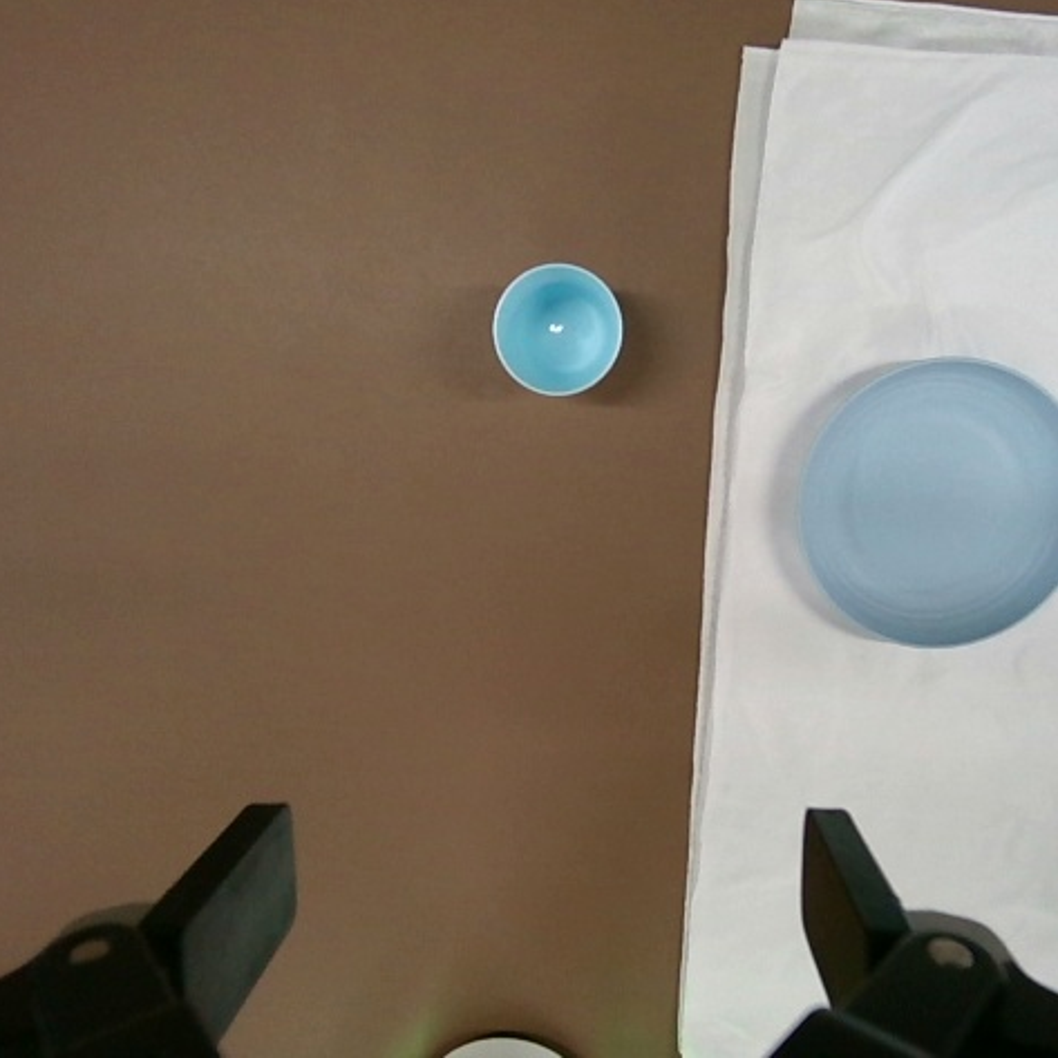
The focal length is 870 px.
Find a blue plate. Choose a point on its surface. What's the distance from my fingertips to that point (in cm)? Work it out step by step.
Where the fingertips would meet: pixel (547, 858), depth ~ 16.4 cm
Blue plate: pixel (945, 499), depth ~ 59.8 cm
Forward = object depth - fingertip depth = 59.8 - 16.4 = 43.4 cm
Right of the fingertips ~ 24.7 cm
Down from the fingertips ~ -8.4 cm
Total distance = sqrt(forward**2 + right**2 + down**2) = sqrt(43.4**2 + 24.7**2 + (-8.4)**2) = 50.6 cm
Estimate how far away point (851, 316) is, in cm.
58.2
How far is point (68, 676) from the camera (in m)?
0.642
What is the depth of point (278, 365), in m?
0.601
